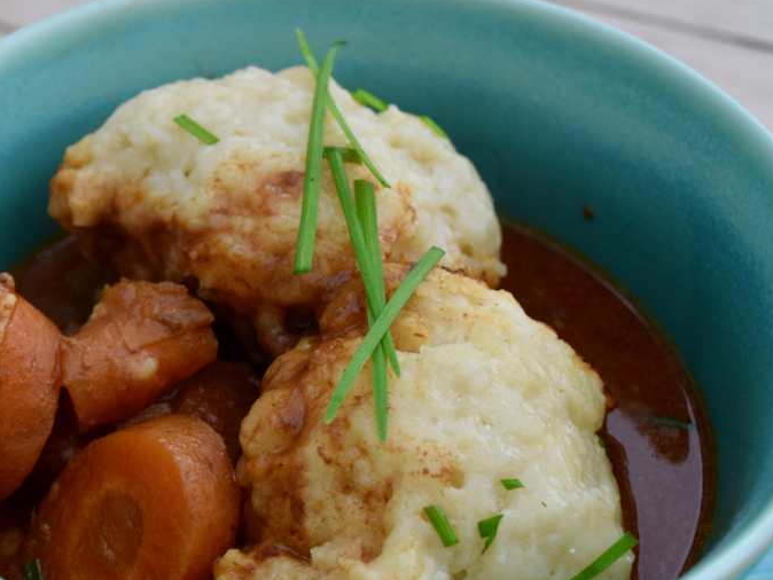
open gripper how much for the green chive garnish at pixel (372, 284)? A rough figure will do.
Approximately 3mm.
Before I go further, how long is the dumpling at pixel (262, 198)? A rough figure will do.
That's around 72mm.
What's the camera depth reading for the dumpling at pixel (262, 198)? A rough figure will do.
About 262mm.
